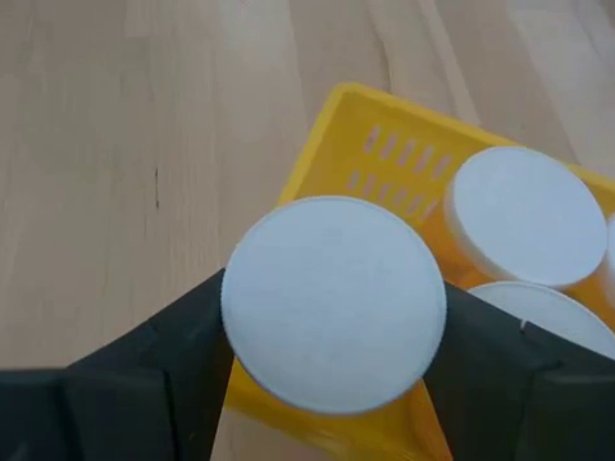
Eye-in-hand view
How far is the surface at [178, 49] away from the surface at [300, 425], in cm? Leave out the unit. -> 19.6
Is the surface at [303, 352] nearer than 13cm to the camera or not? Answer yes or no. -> Yes.
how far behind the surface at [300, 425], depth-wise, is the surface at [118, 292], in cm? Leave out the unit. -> 5.4
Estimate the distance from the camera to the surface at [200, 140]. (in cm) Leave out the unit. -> 19.5
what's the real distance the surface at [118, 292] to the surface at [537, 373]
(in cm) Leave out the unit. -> 14.4
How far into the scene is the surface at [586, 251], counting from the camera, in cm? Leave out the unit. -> 11.9
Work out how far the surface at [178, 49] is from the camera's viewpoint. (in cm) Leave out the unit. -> 21.7
